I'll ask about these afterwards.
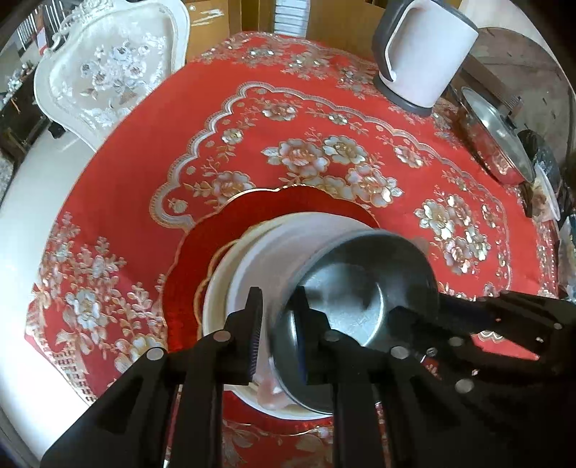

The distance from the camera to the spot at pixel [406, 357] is 2.4in.
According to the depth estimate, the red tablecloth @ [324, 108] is 11.5in from the camera.
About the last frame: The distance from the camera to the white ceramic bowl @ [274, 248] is 5.7in.
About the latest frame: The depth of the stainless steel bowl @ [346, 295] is 5.2in.
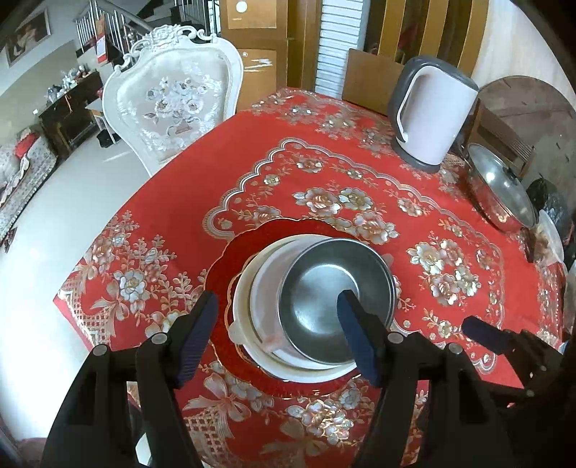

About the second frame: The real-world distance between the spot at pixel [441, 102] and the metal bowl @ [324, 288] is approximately 16.0in.
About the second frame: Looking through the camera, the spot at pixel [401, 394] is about 1.9in away.
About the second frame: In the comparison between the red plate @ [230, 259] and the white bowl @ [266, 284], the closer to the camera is the white bowl.
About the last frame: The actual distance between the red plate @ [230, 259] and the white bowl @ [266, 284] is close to 2.5in.
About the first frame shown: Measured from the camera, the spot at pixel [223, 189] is 9.2in away.
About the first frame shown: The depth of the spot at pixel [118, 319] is 7.0in.
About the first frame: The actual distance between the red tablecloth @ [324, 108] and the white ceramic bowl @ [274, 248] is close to 10.2in.
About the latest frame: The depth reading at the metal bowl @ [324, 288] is 7.8in.
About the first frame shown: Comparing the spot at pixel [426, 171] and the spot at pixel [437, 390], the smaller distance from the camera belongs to the spot at pixel [437, 390].
